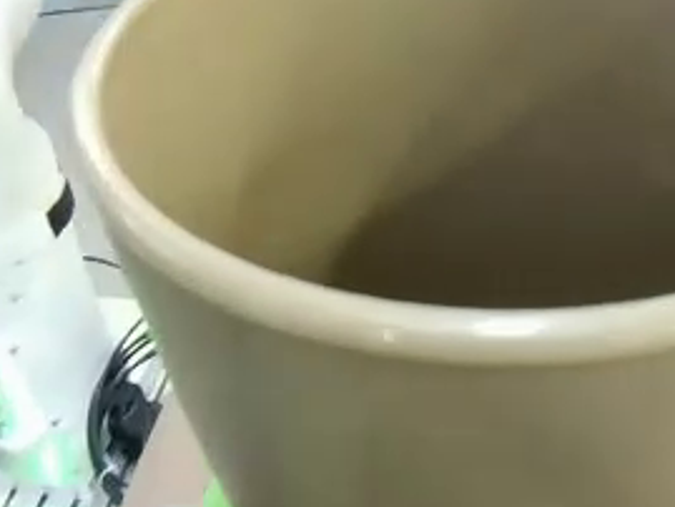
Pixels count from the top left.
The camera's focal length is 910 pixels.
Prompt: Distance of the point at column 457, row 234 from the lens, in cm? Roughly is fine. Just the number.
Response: 14

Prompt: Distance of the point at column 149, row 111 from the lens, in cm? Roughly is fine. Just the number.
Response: 10

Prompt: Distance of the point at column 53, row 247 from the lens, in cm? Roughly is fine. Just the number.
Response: 68

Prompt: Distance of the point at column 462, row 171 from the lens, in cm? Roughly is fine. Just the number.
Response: 13

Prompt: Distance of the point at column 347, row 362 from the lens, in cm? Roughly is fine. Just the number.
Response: 6

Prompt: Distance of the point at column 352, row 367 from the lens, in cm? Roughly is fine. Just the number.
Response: 6

